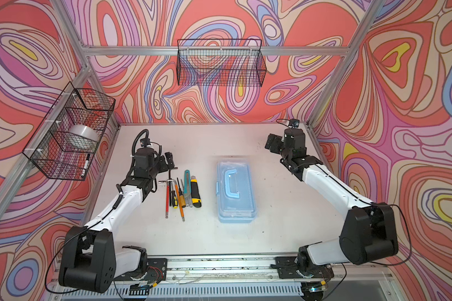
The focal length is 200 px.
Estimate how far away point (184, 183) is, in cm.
96.8
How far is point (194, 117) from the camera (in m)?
1.25
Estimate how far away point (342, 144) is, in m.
1.00
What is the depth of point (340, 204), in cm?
49.3
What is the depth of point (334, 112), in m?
1.06
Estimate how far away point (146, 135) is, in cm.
71.5
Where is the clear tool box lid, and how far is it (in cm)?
(235, 192), 81.5 cm
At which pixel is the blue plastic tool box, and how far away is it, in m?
(235, 194), 0.811 m
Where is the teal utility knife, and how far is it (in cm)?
(187, 178), 98.4 cm
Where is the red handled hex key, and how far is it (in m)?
(167, 191), 0.941 m
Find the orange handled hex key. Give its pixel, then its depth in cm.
(175, 184), 97.1 cm
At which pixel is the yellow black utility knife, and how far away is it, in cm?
(195, 198), 91.7 cm
